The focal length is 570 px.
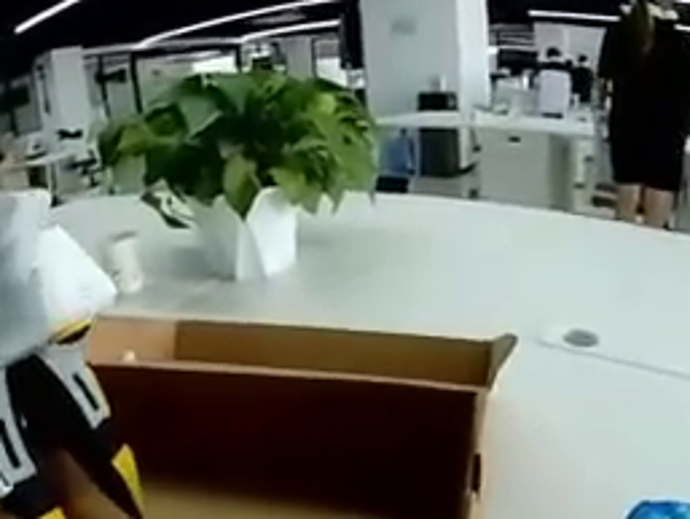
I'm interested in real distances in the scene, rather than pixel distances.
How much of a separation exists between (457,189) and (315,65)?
8.699ft

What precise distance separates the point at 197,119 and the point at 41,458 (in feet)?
1.428

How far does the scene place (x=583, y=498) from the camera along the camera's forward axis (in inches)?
13.28

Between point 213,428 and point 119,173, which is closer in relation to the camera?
point 213,428

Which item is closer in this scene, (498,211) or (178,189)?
(178,189)

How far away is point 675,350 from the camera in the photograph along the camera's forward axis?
0.534 meters

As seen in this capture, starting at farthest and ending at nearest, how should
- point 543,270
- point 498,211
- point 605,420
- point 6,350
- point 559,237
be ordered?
point 498,211
point 559,237
point 543,270
point 605,420
point 6,350

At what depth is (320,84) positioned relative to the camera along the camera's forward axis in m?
0.754

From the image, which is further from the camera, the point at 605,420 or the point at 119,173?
the point at 119,173

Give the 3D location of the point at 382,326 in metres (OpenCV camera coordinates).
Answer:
(0.041, 0.073, 0.619)

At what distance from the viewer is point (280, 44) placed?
6.025 metres

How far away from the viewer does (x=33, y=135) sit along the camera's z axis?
5.633 meters

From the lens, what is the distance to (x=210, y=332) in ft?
1.732

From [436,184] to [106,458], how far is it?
4255 millimetres

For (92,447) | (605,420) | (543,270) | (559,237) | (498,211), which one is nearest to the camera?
(92,447)

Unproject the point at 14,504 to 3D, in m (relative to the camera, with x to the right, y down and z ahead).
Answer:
(-0.169, 0.114, 0.233)

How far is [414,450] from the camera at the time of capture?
0.334m

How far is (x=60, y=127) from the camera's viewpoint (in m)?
5.755

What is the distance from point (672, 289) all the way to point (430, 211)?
1.709 ft

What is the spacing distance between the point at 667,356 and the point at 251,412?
43.0cm

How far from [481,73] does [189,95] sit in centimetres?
556.6

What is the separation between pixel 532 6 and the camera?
226.51 inches

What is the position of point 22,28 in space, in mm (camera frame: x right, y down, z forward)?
(-3458, -2831, 5296)
